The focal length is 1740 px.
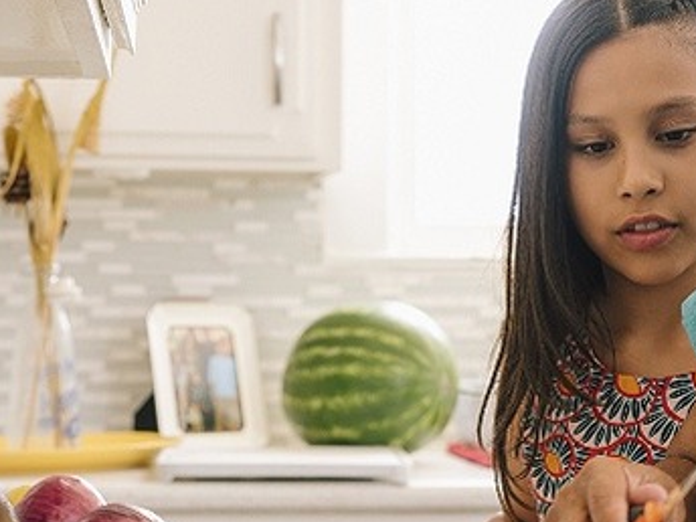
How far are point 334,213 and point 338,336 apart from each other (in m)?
0.50

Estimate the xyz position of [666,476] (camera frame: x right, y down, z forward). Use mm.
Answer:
(229, 155, 1236)

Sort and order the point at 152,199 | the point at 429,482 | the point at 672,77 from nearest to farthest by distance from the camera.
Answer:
the point at 672,77 → the point at 429,482 → the point at 152,199

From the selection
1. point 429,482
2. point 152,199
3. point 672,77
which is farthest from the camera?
point 152,199

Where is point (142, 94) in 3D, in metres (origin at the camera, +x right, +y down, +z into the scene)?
(-0.35, -0.28, 3.00)

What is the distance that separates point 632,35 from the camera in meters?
1.82

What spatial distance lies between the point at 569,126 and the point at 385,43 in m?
1.66

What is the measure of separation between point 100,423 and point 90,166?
1.79 ft

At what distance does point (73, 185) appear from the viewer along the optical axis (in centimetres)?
332

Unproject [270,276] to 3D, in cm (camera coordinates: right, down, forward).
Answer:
(-15, 3, 334)

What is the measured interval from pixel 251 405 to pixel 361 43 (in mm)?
764

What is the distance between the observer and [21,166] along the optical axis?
301 cm

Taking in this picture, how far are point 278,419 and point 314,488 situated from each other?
0.64m

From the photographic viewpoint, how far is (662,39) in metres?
1.82

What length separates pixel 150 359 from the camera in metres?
3.27

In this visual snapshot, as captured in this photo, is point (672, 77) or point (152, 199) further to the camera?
point (152, 199)

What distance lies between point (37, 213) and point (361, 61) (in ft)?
2.56

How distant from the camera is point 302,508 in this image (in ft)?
8.79

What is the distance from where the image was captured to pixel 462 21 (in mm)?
3492

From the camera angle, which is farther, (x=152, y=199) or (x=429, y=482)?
(x=152, y=199)

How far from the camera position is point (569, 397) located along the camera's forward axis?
1856mm

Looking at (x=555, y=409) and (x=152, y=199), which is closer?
(x=555, y=409)

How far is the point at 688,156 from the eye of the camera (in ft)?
5.79
